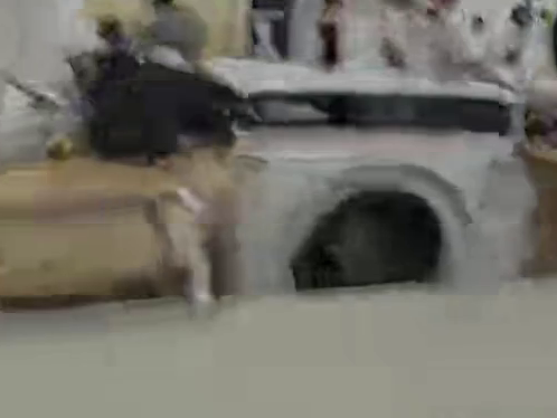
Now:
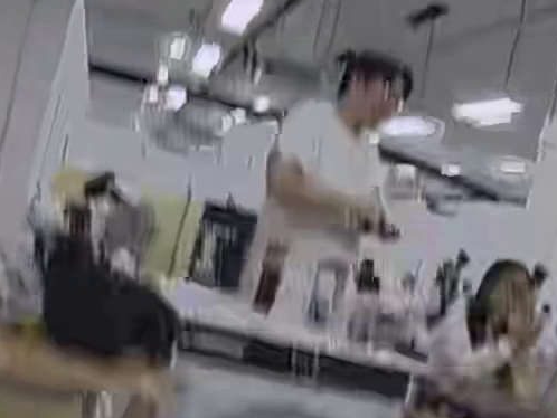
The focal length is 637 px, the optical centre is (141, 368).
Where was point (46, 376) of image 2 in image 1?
[100, 195]
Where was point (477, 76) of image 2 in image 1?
out of view
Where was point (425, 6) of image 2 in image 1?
out of view
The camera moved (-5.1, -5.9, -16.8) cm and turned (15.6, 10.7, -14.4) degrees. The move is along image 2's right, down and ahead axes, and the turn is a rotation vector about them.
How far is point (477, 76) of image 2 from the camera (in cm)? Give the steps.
Match in image 1: out of view, so can't triangulate
Depth by eye ≈ 698.0 cm
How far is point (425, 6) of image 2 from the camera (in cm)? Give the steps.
Match in image 1: out of view, so can't triangulate
Depth by eye ≈ 758.7 cm
